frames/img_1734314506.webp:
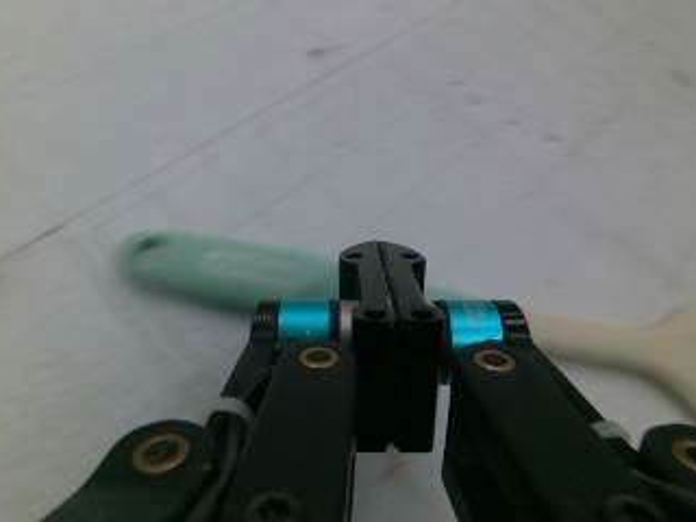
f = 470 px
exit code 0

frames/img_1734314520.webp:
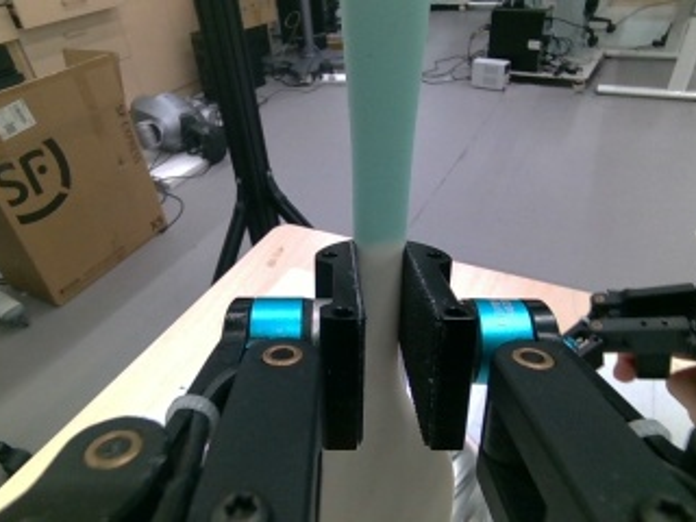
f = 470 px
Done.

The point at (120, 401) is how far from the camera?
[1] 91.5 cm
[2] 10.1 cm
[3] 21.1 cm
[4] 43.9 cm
[4] 43.9 cm
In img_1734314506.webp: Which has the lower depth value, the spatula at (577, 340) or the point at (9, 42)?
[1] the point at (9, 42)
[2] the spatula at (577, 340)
[2] the spatula at (577, 340)
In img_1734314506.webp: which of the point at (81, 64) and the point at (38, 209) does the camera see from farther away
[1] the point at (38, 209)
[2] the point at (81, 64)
[2] the point at (81, 64)
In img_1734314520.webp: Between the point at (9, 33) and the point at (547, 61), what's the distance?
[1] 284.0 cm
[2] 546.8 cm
[1] 284.0 cm
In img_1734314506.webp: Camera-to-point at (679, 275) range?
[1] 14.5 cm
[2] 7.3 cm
[1] 14.5 cm
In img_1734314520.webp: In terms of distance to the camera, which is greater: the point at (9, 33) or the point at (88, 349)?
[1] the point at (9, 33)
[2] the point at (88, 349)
[1] the point at (9, 33)
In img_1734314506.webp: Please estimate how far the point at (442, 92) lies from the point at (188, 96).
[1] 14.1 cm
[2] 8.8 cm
[2] 8.8 cm
